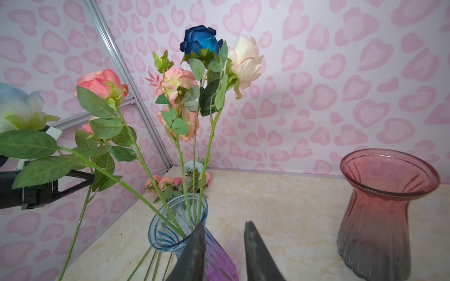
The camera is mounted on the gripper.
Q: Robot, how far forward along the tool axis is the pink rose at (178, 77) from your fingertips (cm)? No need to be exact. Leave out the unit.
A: 23
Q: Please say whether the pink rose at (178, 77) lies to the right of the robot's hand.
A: no
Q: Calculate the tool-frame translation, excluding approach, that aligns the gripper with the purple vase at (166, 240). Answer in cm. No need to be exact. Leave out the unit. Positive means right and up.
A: -9, -16
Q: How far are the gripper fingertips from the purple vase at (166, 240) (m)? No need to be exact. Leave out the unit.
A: 0.21
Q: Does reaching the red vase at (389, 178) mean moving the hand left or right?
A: right
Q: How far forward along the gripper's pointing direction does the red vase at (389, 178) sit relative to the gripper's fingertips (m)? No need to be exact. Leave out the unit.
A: 0.13
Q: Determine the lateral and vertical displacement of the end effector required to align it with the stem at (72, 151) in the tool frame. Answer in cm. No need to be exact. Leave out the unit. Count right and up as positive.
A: -21, -3
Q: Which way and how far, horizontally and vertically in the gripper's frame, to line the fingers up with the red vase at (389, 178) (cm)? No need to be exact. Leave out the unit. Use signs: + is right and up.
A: 26, -7
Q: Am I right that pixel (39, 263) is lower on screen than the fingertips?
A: yes
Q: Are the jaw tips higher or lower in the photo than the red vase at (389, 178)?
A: lower
